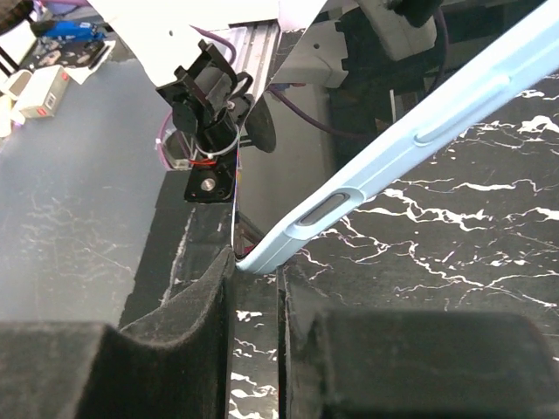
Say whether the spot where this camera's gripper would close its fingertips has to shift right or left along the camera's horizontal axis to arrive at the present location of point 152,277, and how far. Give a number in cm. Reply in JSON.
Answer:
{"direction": "left", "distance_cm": 14.8}

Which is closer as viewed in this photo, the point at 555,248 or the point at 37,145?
the point at 555,248

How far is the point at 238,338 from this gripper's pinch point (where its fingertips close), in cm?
28.0

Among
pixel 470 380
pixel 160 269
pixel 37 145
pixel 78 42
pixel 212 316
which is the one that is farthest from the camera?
pixel 78 42

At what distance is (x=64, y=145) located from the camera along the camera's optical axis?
655 millimetres

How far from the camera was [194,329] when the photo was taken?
6.9 cm

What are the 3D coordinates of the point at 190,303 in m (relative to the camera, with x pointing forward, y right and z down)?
(0.089, -0.021, 0.022)

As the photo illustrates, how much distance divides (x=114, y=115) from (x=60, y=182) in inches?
5.87

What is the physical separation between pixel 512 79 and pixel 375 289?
354 millimetres

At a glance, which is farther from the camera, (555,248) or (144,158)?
(144,158)

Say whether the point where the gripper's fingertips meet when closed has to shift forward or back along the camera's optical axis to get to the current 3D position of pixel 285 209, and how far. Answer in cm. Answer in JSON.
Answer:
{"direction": "back", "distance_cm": 4.4}

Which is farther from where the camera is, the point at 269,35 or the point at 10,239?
the point at 269,35

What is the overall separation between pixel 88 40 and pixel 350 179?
898 millimetres

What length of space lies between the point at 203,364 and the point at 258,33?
71.9cm

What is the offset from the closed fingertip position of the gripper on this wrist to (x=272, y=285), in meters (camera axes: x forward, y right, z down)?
(0.274, 0.000, 0.066)

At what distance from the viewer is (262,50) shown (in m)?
0.662

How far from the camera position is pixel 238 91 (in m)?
0.575

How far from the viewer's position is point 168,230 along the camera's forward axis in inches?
19.62

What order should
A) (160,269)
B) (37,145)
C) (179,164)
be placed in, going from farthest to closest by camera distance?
(37,145) → (179,164) → (160,269)

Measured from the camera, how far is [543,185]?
1.348ft

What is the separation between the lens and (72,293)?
481mm

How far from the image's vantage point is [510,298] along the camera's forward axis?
0.358m

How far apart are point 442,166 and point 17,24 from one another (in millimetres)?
1557

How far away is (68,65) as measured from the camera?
0.762 metres

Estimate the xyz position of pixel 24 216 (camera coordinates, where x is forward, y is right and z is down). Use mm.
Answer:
(584, -398, 10)

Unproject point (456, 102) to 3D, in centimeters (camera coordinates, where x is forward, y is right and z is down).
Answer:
(6.5, 3.1, -1.8)

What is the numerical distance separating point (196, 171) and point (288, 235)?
45.6 centimetres
